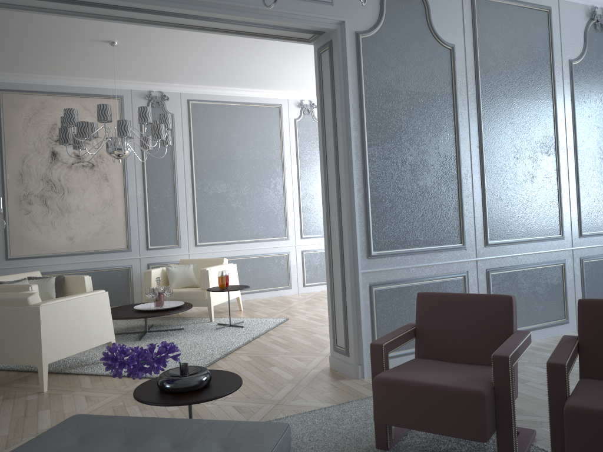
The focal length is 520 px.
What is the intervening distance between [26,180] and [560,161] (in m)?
5.29

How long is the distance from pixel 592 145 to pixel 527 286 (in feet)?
4.52

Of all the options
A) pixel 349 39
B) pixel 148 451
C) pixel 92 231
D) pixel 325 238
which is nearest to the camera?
pixel 148 451

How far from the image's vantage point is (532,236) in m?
3.96

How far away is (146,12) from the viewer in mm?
2823

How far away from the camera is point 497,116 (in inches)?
151

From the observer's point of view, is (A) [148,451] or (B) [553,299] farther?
(B) [553,299]

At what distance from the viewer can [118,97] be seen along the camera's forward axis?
613 centimetres

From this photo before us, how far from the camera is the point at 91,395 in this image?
321cm

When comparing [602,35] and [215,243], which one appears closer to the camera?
[602,35]

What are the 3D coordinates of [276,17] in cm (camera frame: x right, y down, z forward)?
(-15, -118, 308)

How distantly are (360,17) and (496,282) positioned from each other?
2078mm

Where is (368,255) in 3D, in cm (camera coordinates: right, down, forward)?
(43, 24, 330)

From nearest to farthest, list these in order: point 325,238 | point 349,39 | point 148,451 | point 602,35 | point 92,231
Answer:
point 148,451, point 349,39, point 325,238, point 602,35, point 92,231

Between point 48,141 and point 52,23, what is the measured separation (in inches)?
71.4

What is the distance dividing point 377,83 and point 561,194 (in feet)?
6.07

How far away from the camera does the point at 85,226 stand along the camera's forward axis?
5.95m

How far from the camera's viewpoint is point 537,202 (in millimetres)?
4002

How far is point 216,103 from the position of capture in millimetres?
6669

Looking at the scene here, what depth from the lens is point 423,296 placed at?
2.52 meters

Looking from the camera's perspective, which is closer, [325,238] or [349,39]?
[349,39]

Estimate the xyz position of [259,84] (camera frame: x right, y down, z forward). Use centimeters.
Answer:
(-53, -168, 660)

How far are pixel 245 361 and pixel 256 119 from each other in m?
3.89
